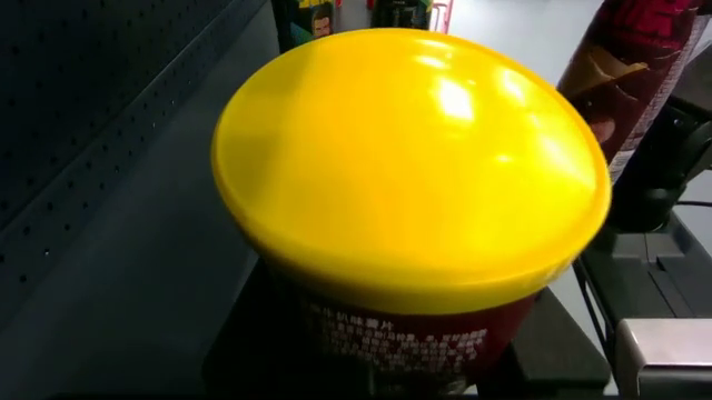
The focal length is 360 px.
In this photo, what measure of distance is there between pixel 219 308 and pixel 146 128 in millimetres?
246

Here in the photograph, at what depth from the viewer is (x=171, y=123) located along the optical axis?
435 mm

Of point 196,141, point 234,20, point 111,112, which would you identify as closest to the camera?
point 111,112

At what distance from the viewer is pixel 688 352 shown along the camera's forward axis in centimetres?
37.1

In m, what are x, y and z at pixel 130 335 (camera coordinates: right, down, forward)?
(-0.153, 0.086, 0.251)

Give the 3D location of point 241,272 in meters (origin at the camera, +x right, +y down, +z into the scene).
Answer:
(-0.088, 0.050, 0.287)

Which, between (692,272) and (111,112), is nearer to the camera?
(111,112)

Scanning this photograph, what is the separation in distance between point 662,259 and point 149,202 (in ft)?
1.913

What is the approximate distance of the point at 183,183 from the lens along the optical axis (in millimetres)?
360

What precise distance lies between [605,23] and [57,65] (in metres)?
0.395

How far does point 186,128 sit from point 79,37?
13.3 cm

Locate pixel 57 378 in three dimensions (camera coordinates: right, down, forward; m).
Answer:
(-0.185, 0.105, 0.230)

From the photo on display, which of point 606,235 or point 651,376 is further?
point 606,235

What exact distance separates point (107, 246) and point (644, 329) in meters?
0.527

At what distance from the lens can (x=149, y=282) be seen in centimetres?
28.0

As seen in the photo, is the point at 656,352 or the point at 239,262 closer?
the point at 239,262

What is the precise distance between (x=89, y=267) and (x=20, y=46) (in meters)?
0.167

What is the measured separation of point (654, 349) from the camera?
14.74 inches

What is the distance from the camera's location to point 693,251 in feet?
1.506

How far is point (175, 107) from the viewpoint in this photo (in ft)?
1.467

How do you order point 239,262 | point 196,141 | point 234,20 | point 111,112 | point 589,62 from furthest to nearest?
1. point 234,20
2. point 196,141
3. point 111,112
4. point 239,262
5. point 589,62

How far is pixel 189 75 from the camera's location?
0.480 metres

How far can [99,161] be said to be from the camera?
0.337m
